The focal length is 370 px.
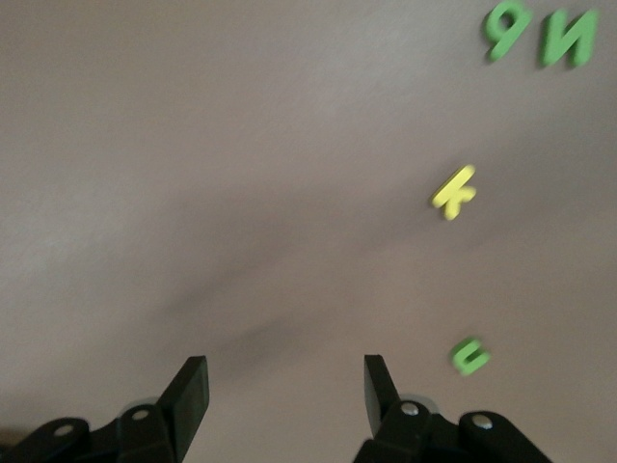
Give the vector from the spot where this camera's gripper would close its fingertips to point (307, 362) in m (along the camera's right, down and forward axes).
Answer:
(0.008, 0.044, 0.135)

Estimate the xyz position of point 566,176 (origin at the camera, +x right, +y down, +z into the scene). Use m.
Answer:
(0.187, -0.042, 0.270)

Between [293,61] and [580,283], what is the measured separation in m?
0.274

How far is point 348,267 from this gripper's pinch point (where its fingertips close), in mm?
128

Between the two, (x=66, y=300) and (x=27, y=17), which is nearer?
(x=27, y=17)

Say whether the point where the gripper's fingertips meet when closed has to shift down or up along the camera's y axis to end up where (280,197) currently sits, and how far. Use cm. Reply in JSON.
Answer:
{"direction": "up", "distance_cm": 8.5}

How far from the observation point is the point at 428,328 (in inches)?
11.61

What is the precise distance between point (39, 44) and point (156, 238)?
0.479 ft

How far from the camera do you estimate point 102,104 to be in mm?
251

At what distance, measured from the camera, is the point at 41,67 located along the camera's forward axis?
0.803ft

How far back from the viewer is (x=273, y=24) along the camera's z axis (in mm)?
242

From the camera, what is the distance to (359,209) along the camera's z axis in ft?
0.892

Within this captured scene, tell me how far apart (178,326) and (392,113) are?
22.5cm

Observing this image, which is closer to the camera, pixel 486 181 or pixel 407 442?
pixel 407 442

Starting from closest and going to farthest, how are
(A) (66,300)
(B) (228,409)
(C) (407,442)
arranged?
1. (C) (407,442)
2. (A) (66,300)
3. (B) (228,409)

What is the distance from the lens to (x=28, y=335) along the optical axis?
0.944ft

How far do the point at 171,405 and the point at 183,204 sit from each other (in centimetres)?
17.5

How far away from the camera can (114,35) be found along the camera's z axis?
241mm

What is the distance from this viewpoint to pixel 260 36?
24.4 centimetres

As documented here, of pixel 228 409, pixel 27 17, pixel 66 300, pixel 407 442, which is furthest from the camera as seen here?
pixel 228 409

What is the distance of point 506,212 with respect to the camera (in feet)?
0.902

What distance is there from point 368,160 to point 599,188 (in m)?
0.173

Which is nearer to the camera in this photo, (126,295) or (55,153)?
(55,153)

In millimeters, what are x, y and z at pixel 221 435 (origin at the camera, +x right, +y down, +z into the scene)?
(-75, 171, 313)

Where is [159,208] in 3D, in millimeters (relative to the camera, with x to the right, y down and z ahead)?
(-109, -17, 268)

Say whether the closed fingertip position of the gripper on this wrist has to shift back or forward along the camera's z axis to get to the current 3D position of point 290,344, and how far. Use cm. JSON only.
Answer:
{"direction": "forward", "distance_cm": 13.1}

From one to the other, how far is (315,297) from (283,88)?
0.153m
